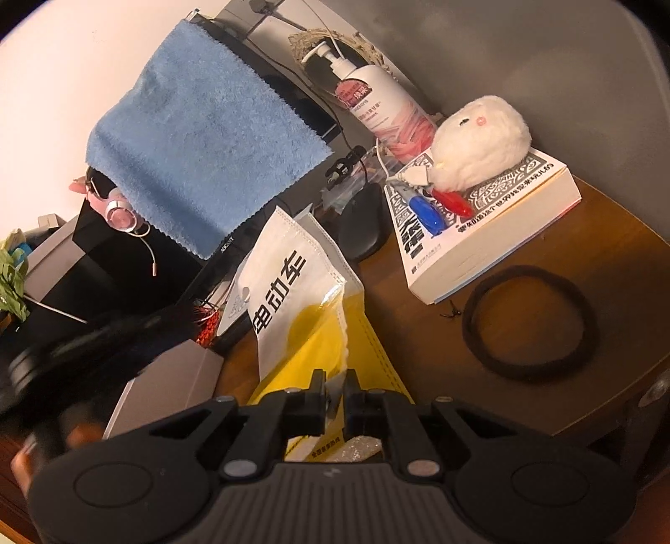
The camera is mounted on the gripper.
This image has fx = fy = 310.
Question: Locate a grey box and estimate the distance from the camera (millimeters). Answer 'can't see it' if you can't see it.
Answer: (168, 385), 370 millimetres

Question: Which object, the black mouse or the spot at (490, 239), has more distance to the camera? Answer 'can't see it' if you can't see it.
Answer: the black mouse

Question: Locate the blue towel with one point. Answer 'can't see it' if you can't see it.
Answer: (201, 138)

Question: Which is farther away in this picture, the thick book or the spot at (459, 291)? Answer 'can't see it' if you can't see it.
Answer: the spot at (459, 291)

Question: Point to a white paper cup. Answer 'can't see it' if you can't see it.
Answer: can't see it

